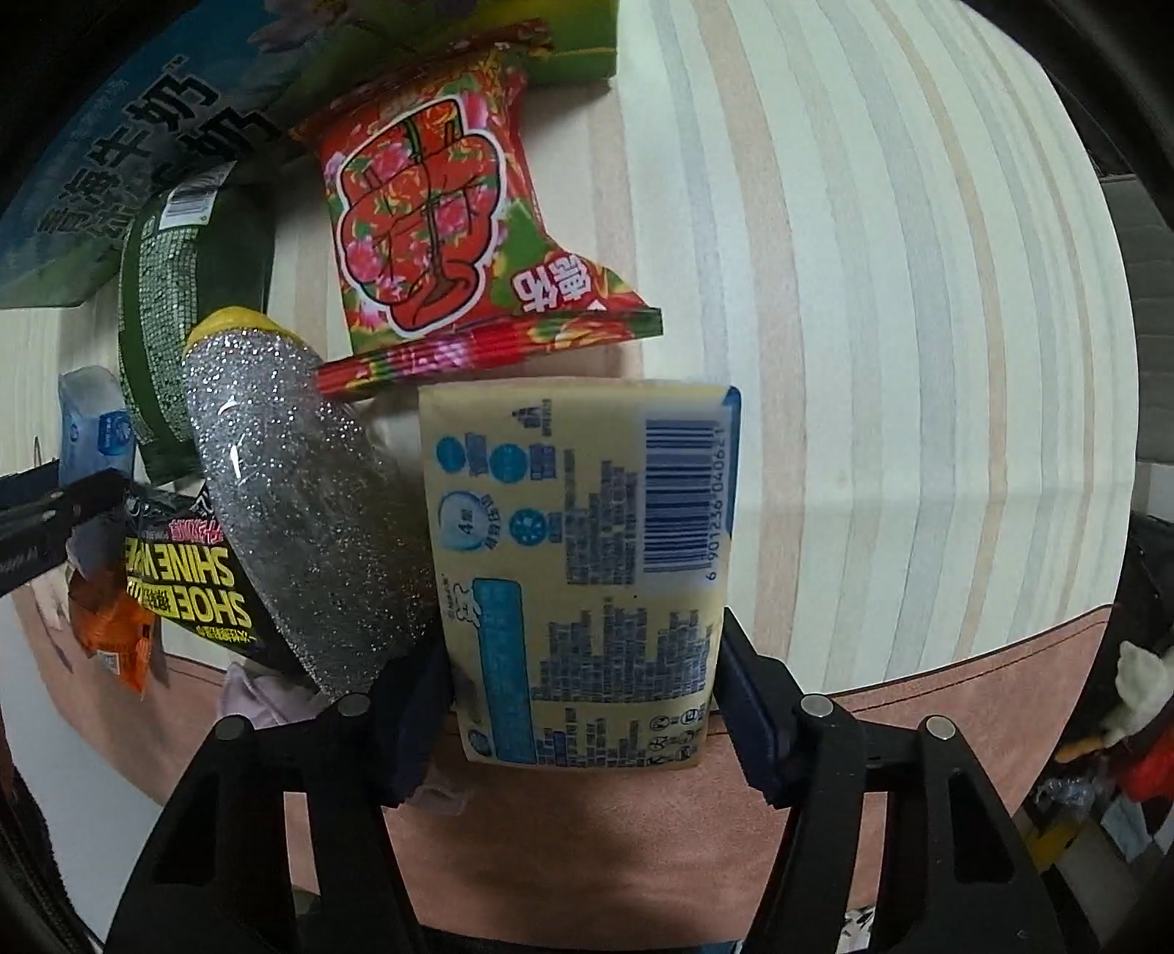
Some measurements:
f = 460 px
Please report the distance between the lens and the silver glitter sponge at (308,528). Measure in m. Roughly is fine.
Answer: 0.10
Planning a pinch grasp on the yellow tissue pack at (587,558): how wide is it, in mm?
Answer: 58
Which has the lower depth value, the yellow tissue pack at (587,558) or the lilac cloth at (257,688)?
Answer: yellow tissue pack
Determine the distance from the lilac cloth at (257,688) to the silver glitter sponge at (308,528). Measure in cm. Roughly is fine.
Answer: 9
